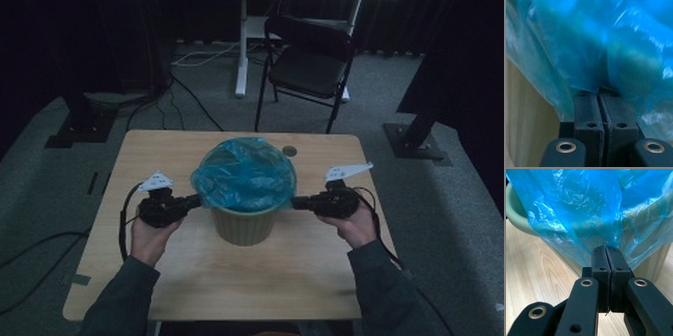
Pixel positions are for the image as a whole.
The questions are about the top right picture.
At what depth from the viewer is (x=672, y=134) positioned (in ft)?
0.372

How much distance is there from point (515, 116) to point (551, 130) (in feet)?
0.139

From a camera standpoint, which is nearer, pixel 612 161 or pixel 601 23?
pixel 612 161

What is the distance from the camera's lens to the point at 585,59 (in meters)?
0.102

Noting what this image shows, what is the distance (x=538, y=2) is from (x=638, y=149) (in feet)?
0.216

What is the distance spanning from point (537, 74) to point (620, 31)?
0.045m

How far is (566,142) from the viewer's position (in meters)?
0.073

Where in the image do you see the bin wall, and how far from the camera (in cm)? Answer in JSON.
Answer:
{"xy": [523, 118], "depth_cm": 17.8}

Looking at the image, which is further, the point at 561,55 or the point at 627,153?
the point at 561,55

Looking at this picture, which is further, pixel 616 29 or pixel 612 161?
pixel 616 29

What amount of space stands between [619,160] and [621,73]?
0.037 m

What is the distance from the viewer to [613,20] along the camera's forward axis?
119 millimetres

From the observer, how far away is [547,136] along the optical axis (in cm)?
16.7

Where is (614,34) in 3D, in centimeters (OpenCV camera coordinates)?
(1.2, -2.3, 11.8)

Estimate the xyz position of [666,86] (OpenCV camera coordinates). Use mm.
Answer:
(36, 2, 115)

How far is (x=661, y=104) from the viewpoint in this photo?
11.4 centimetres

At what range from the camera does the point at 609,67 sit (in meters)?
0.101

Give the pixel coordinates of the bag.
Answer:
[649, 36]

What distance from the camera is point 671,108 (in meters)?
0.118
